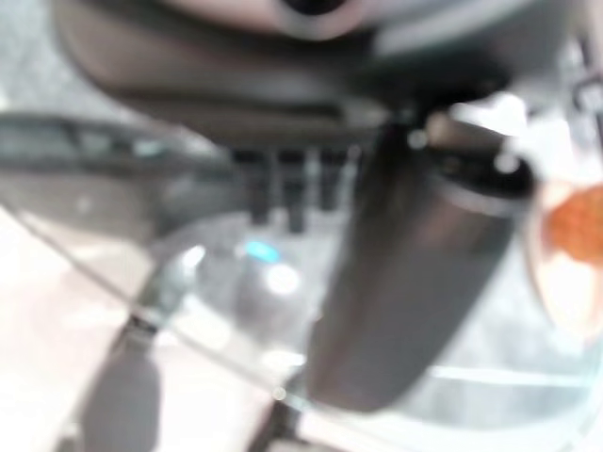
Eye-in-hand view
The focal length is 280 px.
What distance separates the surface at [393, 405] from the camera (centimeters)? 7.6 cm
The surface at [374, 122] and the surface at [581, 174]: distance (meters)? 0.514 m
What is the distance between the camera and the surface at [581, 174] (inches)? 16.1 in
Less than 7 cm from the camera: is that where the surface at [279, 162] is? no
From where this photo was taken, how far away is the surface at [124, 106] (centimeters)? 6.4 cm
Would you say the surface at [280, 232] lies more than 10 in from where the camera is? no
